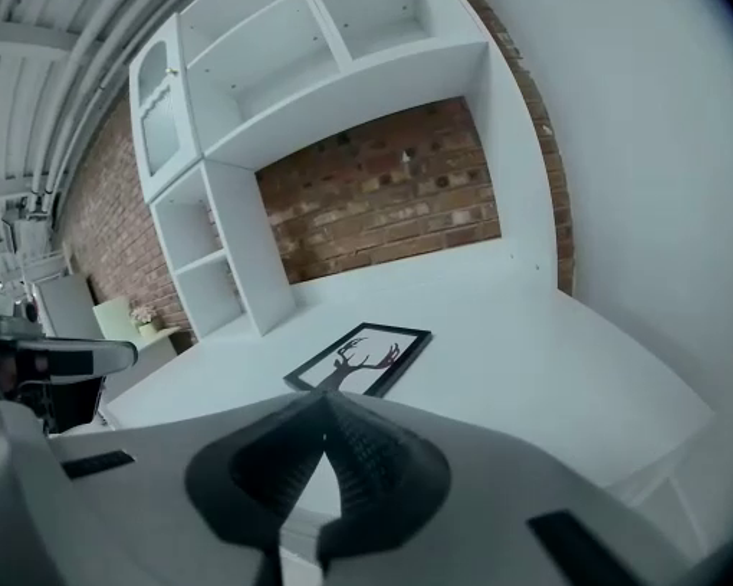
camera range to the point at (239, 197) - 20.4 in
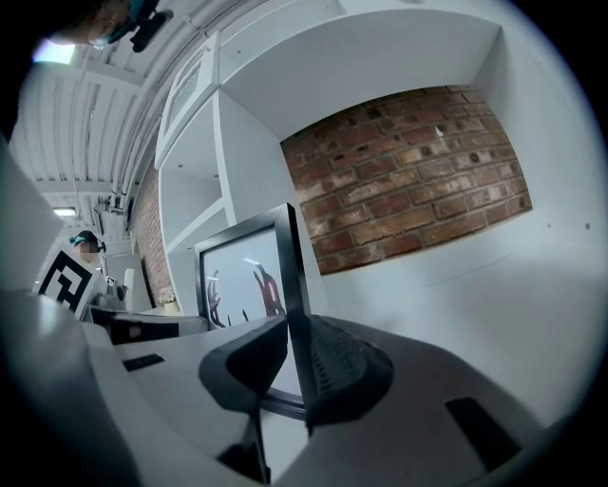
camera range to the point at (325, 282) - 14.2 in
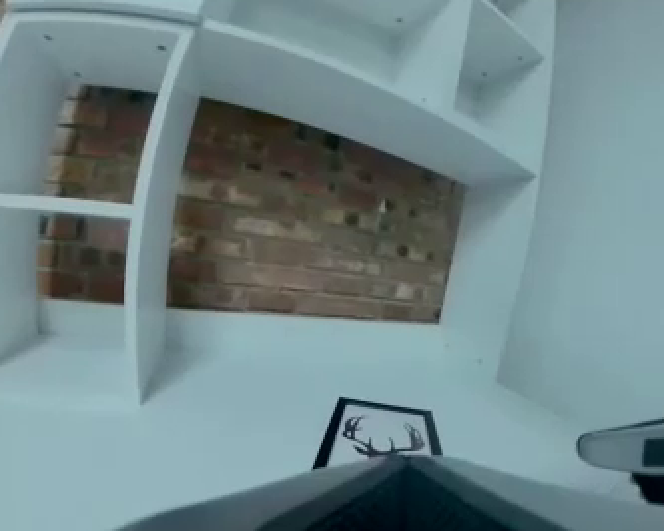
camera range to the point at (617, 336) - 20.6 in
